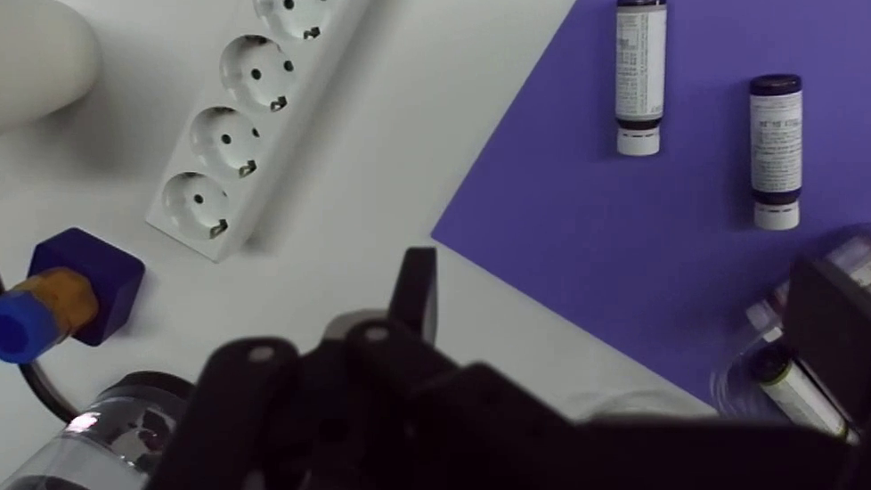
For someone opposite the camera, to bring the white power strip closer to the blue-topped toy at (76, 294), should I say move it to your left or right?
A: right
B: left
A
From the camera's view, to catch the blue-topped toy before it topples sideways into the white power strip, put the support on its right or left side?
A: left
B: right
B
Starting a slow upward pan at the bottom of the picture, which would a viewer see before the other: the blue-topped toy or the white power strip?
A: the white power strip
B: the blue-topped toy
B
